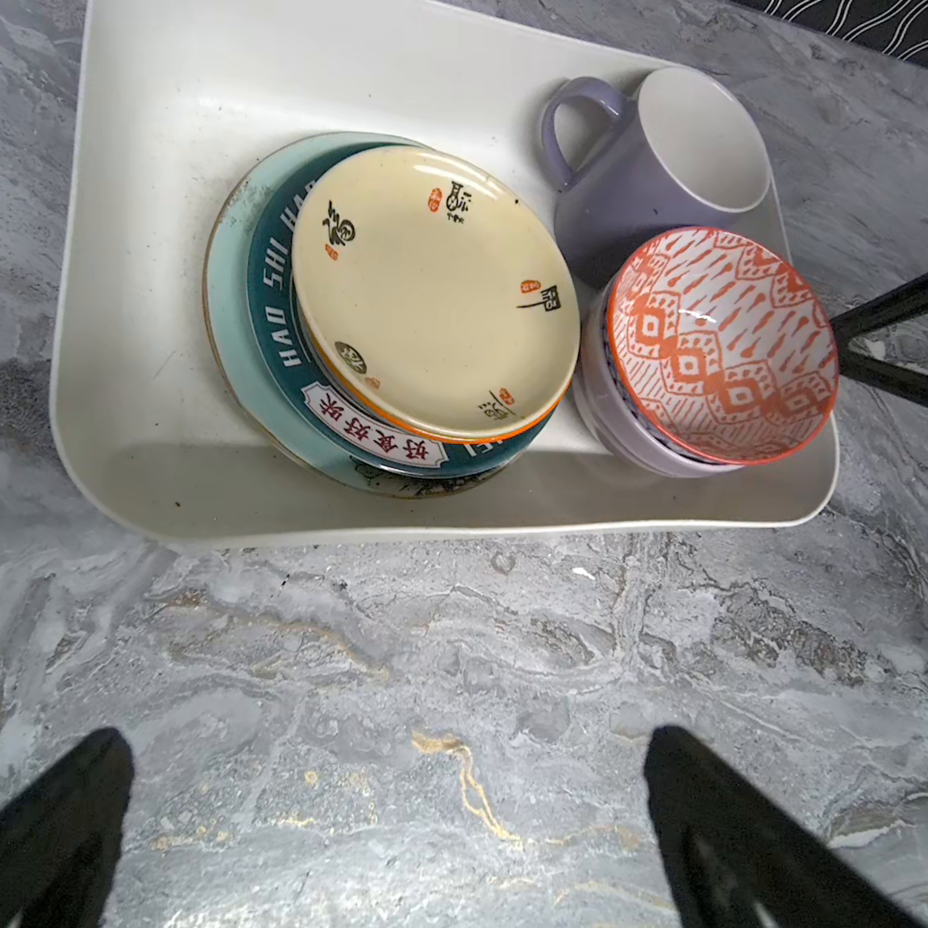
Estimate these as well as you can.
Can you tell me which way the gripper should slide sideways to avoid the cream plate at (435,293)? left
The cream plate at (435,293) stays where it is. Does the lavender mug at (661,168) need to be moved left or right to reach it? left
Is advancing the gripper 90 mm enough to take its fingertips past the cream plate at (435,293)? Nope
